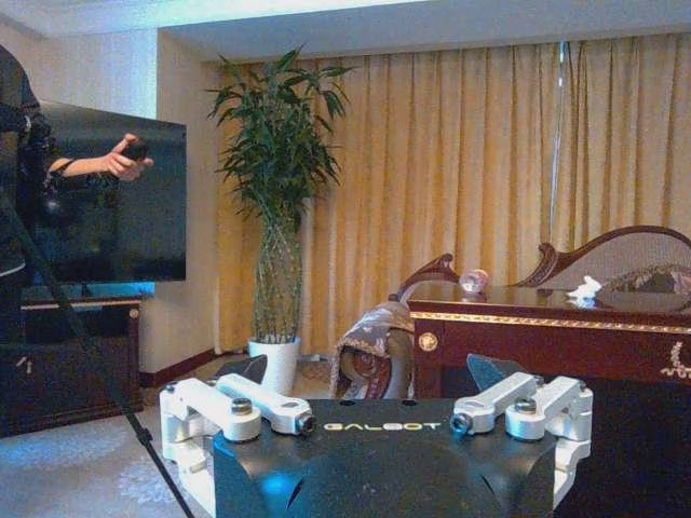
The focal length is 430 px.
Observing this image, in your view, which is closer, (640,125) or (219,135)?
(640,125)

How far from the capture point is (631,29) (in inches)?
102.44

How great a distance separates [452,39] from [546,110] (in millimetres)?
794

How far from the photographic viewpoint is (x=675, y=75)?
8.898 ft

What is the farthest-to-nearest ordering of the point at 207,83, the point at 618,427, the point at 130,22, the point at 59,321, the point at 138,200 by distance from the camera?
1. the point at 207,83
2. the point at 130,22
3. the point at 138,200
4. the point at 59,321
5. the point at 618,427

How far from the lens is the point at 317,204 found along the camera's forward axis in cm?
318.4

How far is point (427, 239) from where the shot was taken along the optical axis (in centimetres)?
304.9

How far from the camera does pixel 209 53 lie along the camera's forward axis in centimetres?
297.3

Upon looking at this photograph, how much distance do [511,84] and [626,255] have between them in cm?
139.7

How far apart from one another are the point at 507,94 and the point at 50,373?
321.3 centimetres

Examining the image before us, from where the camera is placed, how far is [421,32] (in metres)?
2.65

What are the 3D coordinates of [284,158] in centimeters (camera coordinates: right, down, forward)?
(-37.0, -62.4, 248.2)

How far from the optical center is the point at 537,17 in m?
2.45

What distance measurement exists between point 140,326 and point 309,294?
1172mm

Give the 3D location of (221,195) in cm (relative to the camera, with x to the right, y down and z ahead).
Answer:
(-99.4, -54.4, 334.8)

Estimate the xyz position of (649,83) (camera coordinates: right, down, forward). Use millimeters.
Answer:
(1968, -1184, 2747)

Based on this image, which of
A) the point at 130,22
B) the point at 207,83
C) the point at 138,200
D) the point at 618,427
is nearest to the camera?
the point at 618,427

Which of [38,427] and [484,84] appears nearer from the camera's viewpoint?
[38,427]

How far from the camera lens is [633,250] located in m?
2.27

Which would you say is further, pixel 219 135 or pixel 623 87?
pixel 219 135

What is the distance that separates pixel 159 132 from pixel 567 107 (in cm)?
261.5

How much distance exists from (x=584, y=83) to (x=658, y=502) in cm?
270.1

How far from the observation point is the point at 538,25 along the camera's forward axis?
2.56 metres
